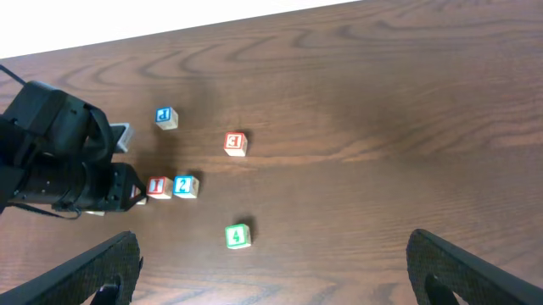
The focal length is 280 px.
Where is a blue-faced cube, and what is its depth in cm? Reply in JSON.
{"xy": [166, 118], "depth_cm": 49.6}
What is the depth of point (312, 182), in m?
0.442
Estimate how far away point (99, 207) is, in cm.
36.4
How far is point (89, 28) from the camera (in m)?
0.632
